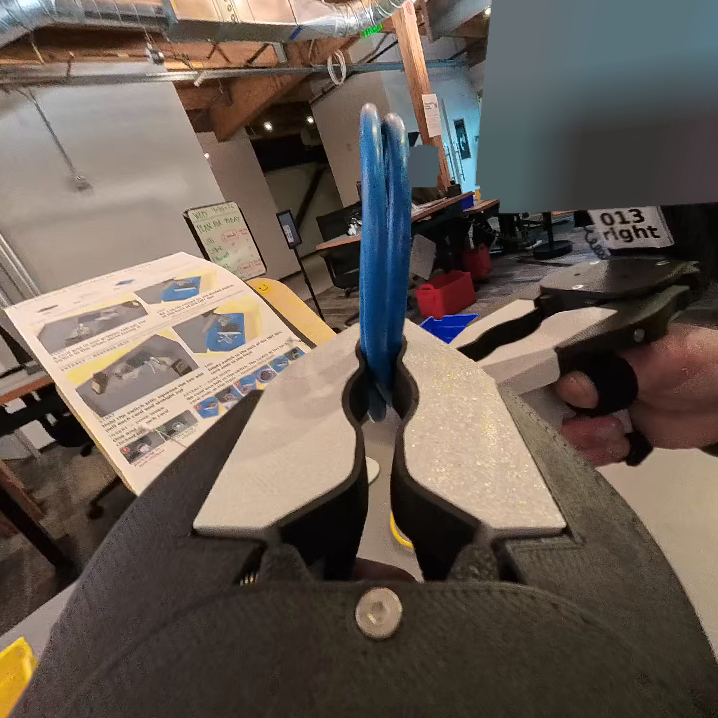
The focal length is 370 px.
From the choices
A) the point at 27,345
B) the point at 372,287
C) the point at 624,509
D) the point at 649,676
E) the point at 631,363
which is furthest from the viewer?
the point at 27,345

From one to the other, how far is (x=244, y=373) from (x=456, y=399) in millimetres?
480

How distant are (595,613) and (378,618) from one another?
0.030 meters

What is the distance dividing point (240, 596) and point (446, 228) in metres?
3.782

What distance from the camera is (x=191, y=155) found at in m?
4.507

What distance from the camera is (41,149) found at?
365.4 centimetres

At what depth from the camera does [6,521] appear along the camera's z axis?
220.5 cm

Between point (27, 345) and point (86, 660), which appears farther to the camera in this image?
point (27, 345)

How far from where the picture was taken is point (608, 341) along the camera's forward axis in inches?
6.01

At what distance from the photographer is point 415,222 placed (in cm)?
280.0

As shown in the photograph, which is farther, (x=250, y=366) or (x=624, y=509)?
(x=250, y=366)

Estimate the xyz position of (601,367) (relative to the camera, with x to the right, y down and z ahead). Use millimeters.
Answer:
(113, 3, 167)

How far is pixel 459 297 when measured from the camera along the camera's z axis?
305.6 centimetres

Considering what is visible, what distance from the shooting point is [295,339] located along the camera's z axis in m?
0.590

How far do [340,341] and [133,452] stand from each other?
1.406 ft

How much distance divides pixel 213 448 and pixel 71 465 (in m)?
3.620

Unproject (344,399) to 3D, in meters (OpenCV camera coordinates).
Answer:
(-0.003, 0.010, 0.091)

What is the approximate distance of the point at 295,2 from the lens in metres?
3.369

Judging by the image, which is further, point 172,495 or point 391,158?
point 391,158

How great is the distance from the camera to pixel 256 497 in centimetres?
7.0

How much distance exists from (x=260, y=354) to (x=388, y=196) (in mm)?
491

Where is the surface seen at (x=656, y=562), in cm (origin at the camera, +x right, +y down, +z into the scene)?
(4.7, 3.2, 5.6)

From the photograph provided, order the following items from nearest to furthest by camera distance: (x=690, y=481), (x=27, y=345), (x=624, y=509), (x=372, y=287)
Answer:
(x=624, y=509), (x=372, y=287), (x=690, y=481), (x=27, y=345)
